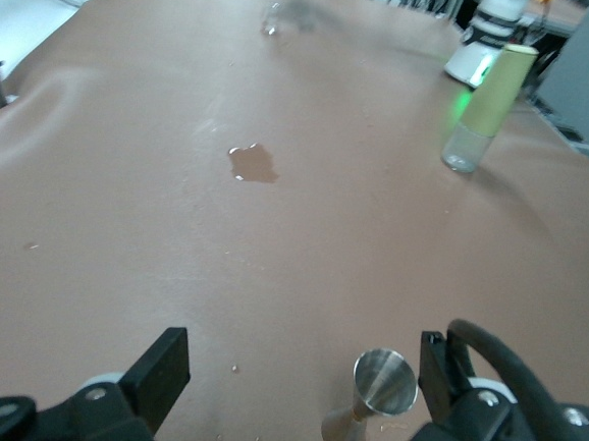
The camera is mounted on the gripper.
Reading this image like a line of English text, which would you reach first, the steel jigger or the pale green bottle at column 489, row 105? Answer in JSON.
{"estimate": "the steel jigger"}
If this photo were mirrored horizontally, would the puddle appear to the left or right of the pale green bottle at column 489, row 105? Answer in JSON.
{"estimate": "right"}
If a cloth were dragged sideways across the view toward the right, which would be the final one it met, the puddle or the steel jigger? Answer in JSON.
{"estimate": "the steel jigger"}
